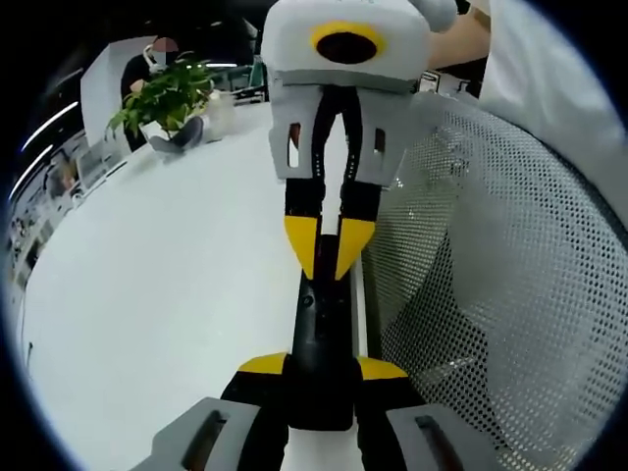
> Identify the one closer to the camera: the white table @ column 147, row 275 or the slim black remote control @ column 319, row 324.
the slim black remote control
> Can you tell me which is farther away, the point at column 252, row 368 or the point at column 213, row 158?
the point at column 213, row 158
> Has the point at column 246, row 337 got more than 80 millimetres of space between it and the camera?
yes
